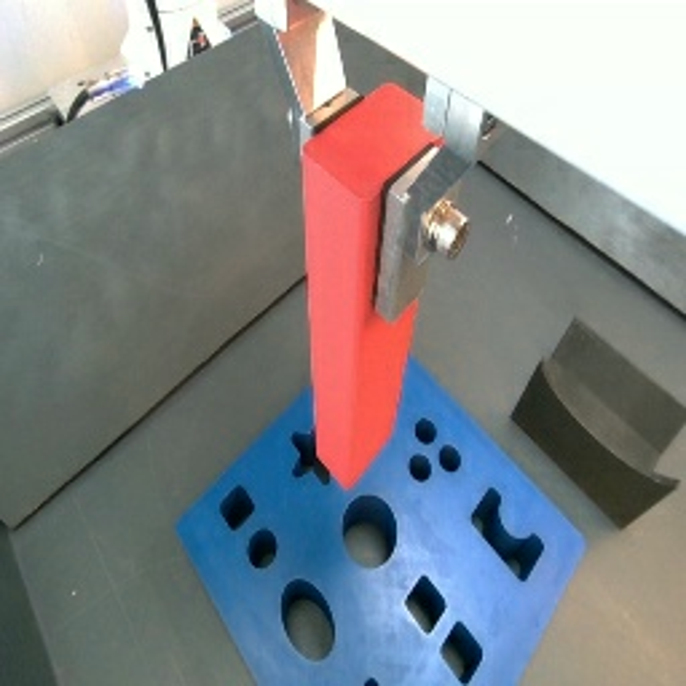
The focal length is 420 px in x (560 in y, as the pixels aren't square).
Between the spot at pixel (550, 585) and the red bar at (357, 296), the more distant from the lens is the spot at pixel (550, 585).
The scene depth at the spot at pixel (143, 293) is 41.3cm.
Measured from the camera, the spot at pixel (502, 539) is 33.6cm away.
